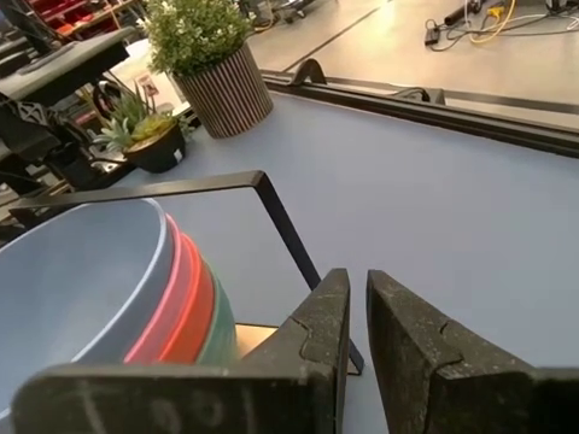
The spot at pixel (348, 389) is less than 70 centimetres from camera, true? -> Yes
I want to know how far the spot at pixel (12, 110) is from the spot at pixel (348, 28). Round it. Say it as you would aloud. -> Three hundred seventy centimetres
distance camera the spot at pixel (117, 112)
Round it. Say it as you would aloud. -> Sixty-seven centimetres
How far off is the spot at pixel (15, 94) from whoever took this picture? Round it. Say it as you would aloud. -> Ninety-eight centimetres
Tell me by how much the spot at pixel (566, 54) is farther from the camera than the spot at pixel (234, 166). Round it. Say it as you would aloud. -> One hundred forty-one centimetres
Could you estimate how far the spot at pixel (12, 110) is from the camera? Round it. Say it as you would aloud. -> Fifty-eight centimetres
